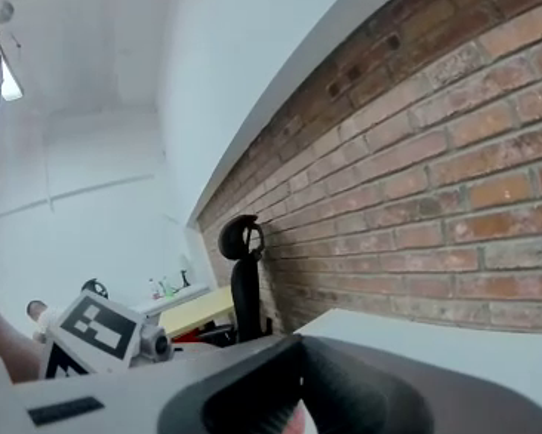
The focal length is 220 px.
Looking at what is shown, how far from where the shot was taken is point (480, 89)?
0.236 m

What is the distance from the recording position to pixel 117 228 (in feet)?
7.018

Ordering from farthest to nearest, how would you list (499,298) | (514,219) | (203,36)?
1. (203,36)
2. (499,298)
3. (514,219)

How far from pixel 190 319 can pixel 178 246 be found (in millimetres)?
1317

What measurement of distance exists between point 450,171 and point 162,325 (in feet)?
4.932

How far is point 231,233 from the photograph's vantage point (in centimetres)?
79.8

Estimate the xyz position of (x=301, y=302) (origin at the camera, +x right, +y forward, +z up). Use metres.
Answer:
(0.118, 0.882, -0.357)

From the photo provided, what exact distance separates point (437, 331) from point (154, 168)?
2.731 metres

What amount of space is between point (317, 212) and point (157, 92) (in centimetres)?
248.3

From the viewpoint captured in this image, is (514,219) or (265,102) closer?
(514,219)

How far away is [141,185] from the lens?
90.93 inches

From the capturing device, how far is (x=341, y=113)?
510 mm

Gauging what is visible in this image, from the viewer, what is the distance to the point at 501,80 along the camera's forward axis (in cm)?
20.2

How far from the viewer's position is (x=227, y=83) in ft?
2.330

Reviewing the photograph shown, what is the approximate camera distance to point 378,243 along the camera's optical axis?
1.618 feet

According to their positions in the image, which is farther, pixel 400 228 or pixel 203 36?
pixel 203 36

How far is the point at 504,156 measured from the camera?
22.8 centimetres

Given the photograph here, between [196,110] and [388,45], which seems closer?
[388,45]

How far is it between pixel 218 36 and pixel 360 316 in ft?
3.447

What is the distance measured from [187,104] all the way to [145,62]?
1309 mm

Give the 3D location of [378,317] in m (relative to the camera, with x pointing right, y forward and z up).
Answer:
(0.283, 0.522, -0.275)

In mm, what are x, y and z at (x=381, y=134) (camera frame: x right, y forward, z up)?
(231, 428, 183)

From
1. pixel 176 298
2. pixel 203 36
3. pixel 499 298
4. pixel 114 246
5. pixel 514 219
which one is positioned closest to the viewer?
pixel 514 219
